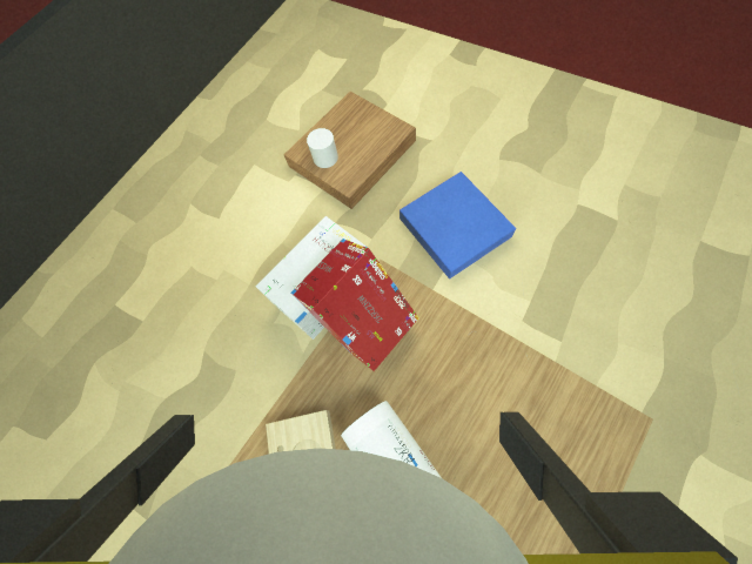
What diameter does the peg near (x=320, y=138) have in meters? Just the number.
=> 0.032
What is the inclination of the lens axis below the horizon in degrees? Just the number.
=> 68
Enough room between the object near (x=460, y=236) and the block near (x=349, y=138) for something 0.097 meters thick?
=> No
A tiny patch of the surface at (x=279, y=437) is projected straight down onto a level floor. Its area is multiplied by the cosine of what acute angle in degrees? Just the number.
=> 0
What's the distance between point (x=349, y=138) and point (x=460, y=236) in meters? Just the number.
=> 0.198
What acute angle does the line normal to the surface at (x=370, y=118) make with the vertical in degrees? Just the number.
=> 0
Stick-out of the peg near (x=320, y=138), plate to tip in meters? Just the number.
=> 0.034
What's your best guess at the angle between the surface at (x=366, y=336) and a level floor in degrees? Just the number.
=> 57
